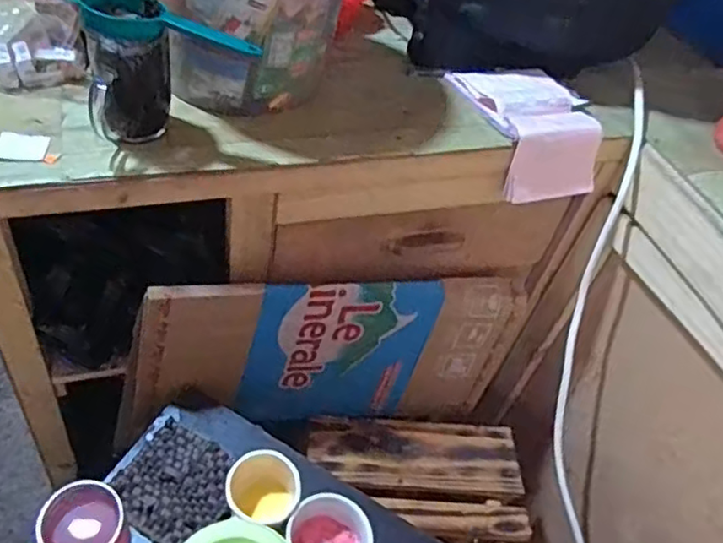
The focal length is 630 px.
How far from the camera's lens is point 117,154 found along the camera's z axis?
636mm

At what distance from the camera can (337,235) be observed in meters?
0.786

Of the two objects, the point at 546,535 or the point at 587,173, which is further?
the point at 546,535

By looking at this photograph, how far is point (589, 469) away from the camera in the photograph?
98.6cm

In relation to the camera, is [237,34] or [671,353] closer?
[237,34]

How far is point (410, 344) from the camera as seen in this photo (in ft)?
2.949

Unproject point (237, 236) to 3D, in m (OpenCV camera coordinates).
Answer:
(-0.146, -0.042, 0.726)

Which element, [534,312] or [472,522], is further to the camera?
[534,312]

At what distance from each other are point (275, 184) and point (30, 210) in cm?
25.7

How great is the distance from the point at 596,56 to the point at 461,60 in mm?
174

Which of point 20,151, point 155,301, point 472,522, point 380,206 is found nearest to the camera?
point 20,151

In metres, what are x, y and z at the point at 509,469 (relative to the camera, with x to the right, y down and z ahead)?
(0.204, 0.277, 0.938)

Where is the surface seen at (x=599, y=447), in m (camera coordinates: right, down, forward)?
(0.335, 0.251, 0.968)

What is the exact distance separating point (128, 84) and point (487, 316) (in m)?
0.562

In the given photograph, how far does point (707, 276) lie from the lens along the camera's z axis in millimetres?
747

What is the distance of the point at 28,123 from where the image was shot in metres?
0.652

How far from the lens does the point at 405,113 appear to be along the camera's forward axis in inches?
30.38

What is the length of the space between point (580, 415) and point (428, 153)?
49.5 cm

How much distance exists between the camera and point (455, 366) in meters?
0.956

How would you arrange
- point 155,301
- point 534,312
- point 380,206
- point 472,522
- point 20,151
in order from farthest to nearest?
point 534,312 → point 472,522 → point 380,206 → point 155,301 → point 20,151

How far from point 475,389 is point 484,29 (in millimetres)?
525

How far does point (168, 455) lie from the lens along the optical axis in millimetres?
730

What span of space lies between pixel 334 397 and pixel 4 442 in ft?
3.217
